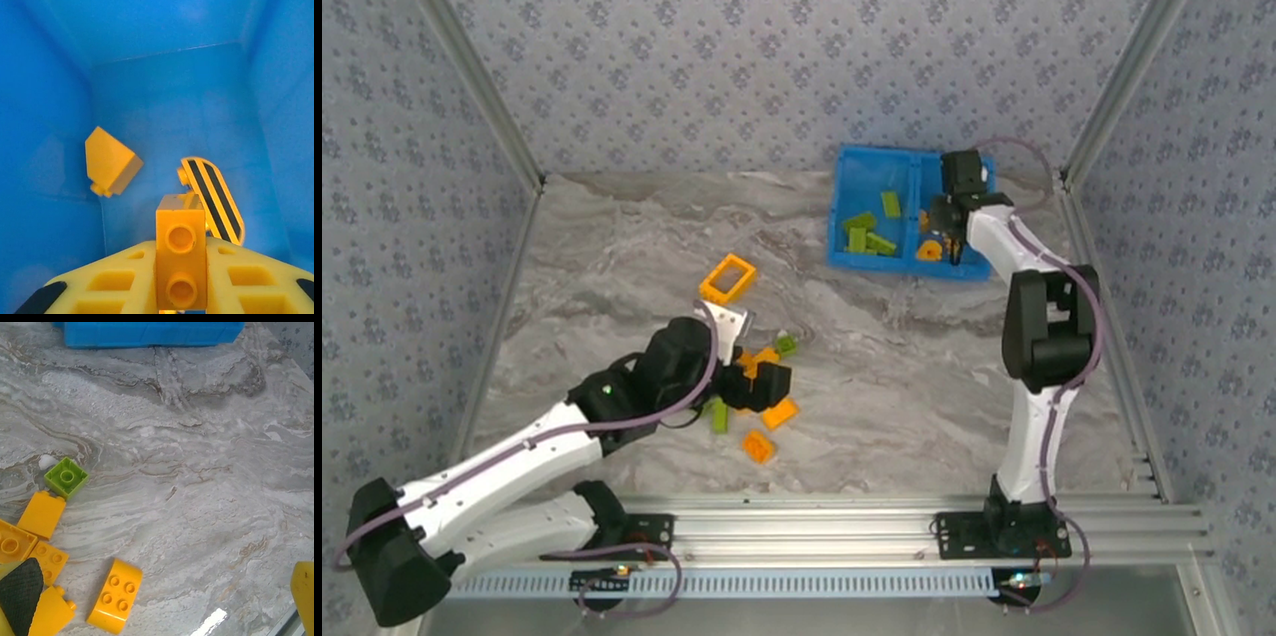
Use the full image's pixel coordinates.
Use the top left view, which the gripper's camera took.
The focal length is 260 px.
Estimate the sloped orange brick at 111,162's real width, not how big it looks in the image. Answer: 0.038 meters
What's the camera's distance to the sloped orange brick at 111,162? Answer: 0.164 meters
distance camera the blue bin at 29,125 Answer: 0.119 meters
